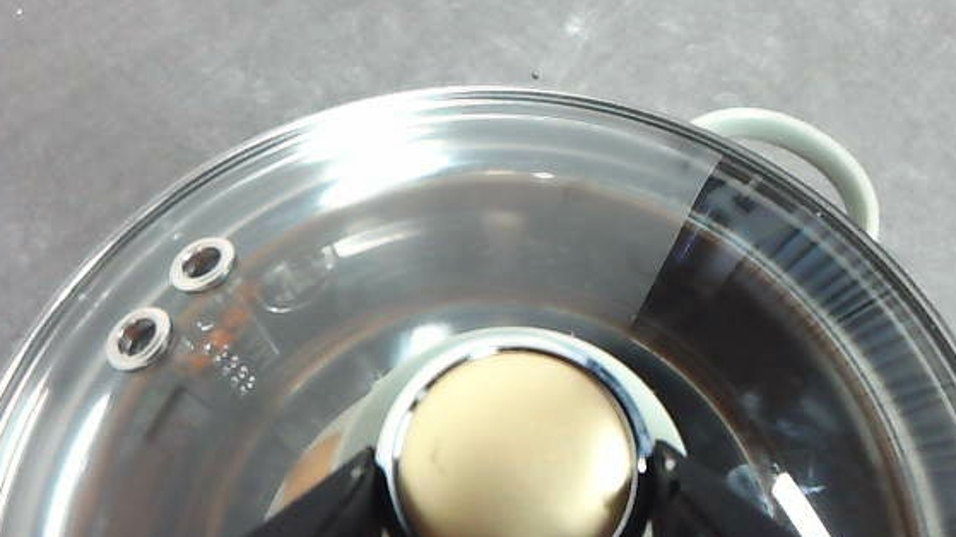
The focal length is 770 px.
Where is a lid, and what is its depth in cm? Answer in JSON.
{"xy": [383, 235], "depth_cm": 22.7}
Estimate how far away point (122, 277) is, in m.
0.202
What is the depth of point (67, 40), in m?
0.413
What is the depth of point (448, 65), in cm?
40.9
